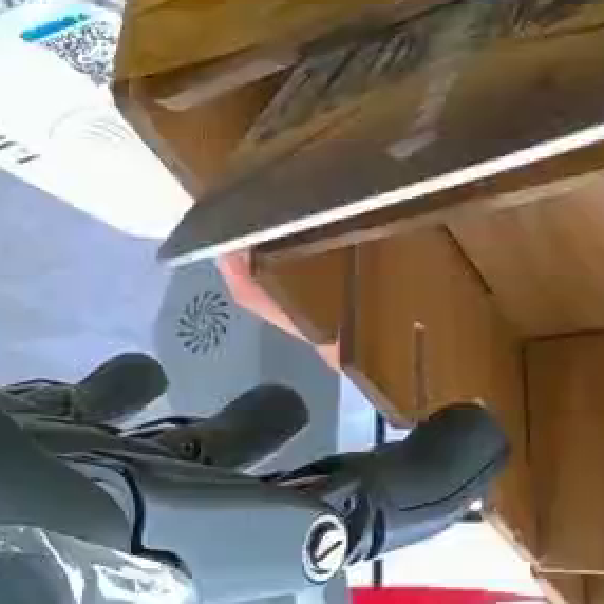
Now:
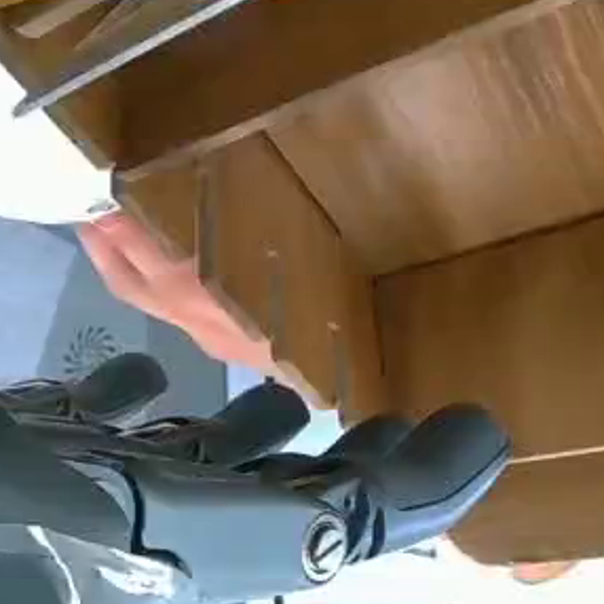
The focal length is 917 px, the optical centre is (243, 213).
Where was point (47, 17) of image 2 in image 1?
[194, 91]
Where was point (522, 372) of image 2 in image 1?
out of view
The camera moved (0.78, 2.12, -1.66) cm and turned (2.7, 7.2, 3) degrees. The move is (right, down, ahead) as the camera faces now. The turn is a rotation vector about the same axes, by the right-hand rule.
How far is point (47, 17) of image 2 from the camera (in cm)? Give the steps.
Same point in image 1: (194, 91)
Lens distortion: small
With the camera's turn undone = (194, 91) rotated by (-2.7, -7.2, -3) degrees = (72, 139)
Disparity in y = 139 - 17 = 122 px
Pixels from centre = 139 - 213 = -74 px
Depth = (focal length * move down - pixels from centre * move ahead) / disparity = (917 * 2.12 - (-74) * (-1.66)) / 122 = (1944.04 - 122.84) / 122 = 1821.2 / 122 = 14.9 cm
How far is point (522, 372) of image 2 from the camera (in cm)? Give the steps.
Same point in image 1: out of view, so can't triangulate
Depth by eye ≈ 20.6 cm
